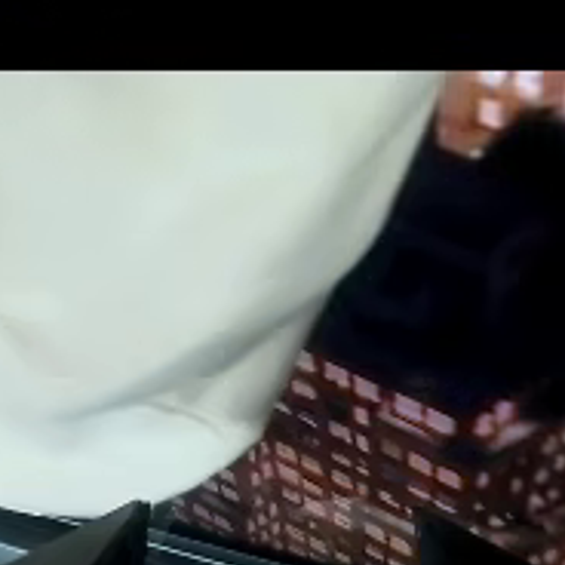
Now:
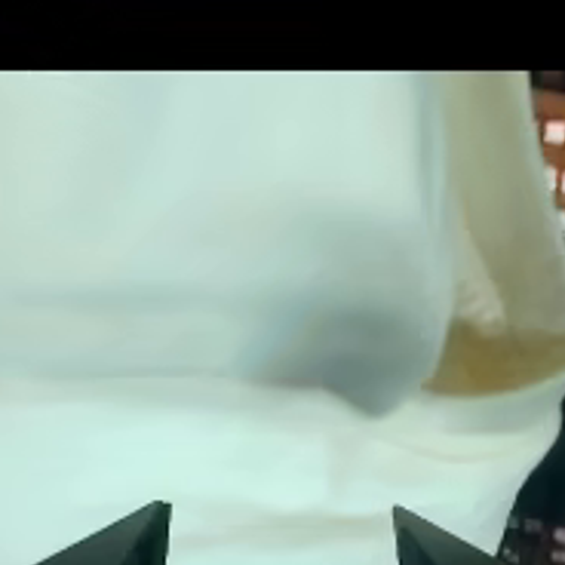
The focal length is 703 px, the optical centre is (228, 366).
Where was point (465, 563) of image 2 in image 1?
on the gripper
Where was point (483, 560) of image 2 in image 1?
on the gripper
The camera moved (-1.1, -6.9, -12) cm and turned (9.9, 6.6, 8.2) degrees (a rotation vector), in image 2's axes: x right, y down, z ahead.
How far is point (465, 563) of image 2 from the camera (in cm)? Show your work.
In image 1: it moves with the camera, so can't triangulate
Depth ~ 11.8 cm
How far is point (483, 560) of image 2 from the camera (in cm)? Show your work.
In image 1: it moves with the camera, so can't triangulate
Depth ~ 12.0 cm
